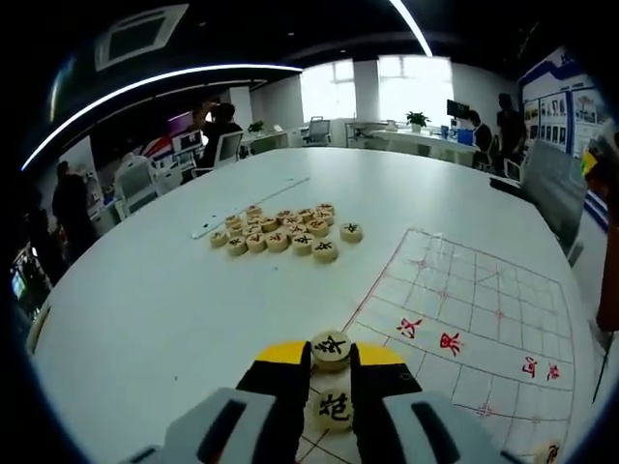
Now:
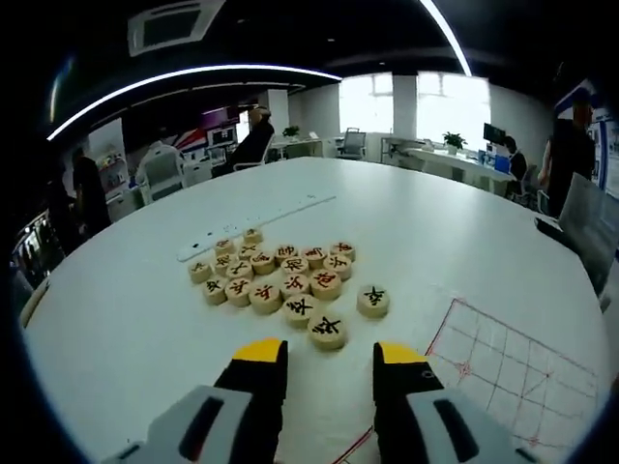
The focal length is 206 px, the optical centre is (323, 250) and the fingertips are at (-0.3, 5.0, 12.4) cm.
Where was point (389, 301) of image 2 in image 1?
[362, 230]
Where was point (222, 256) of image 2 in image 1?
[235, 225]
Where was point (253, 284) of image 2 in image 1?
[266, 235]
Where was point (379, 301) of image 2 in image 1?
[355, 230]
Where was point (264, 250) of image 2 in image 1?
[267, 216]
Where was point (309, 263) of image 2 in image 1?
[302, 218]
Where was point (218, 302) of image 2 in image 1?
[240, 252]
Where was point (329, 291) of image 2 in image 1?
[320, 230]
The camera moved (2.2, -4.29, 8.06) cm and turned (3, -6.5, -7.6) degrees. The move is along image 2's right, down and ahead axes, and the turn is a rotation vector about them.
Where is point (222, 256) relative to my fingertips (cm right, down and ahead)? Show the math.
Same point in image 1: (235, 225)
Lens distortion: small
With the camera's turn undone = (235, 225) rotated by (-3, 6.5, 7.6) degrees = (265, 227)
Parallax in x = 265 - 222 = 43 px
Pixels from centre = 265 - 323 = -58 px
Depth = (focal length * move right - pixels from centre * move ahead) / parallax = (206 * 2.2 - (-58) * 8.06) / 43 = (453.2 - (-467.48)) / 43 = 920.68 / 43 = 21.4 cm
Right of the camera ≈ -11.5 cm
Down from the camera ≈ 0.7 cm
Offset = (right, down, depth) - fingertips = (-11.5, 0.7, 21.4) - (-0.3, 5.0, 12.4) = (-11.2, -4.3, 9.0) cm
If I closed now, would that point be between the fingertips? no
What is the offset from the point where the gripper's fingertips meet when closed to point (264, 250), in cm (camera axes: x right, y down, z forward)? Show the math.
Same point in image 1: (267, 216)
Lens distortion: small
With the camera's turn undone = (267, 216) rotated by (-3, 6.5, 7.6) degrees = (296, 222)
Parallax in x = 296 - 264 = 32 px
Pixels from centre = 296 - 323 = -27 px
Depth = (focal length * move right - pixels from centre * move ahead) / parallax = (206 * 2.2 - (-27) * 8.06) / 32 = (453.2 - (-217.62)) / 32 = 670.82 / 32 = 21.0 cm
Right of the camera ≈ -6.2 cm
Down from the camera ≈ 0.0 cm
Offset = (right, down, depth) - fingertips = (-6.2, 0.0, 21.0) - (-0.3, 5.0, 12.4) = (-5.9, -5.0, 8.6) cm
If I closed now, would that point be between the fingertips? no
